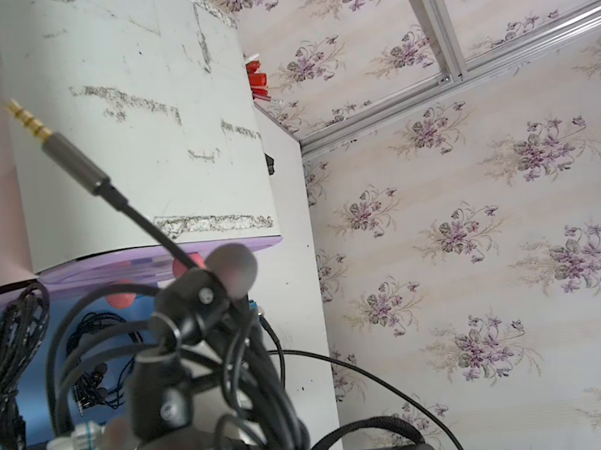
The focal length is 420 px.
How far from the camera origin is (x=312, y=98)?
0.98 metres

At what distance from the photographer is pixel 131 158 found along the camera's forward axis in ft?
0.78

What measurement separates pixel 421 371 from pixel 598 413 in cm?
29.6

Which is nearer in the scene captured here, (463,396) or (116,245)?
(116,245)

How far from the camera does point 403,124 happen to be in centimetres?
101.2

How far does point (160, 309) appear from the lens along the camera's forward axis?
0.325ft

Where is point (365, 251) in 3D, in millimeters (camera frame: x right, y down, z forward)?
(150, 59, 986)

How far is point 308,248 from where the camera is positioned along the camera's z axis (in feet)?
3.05

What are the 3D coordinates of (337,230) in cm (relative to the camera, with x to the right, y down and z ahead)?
(8.7, 1.5, 103.6)

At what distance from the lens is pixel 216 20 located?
1.175 feet

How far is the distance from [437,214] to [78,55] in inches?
31.96

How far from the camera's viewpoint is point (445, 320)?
33.97 inches

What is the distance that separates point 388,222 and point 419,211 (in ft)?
0.24

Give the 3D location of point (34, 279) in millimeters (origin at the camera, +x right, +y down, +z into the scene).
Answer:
(-163, 31, 256)

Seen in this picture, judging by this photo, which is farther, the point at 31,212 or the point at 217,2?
the point at 217,2

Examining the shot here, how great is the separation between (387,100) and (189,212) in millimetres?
842

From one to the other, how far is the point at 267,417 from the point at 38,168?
196mm

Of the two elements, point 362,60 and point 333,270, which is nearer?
point 362,60

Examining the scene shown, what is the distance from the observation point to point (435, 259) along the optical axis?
90.3 cm

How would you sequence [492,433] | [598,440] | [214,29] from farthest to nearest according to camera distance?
[492,433] → [598,440] → [214,29]

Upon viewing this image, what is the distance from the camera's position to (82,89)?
0.23 metres

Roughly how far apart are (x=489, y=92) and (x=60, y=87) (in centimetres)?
90.5

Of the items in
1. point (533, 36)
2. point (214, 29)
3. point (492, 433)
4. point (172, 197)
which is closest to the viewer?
point (172, 197)
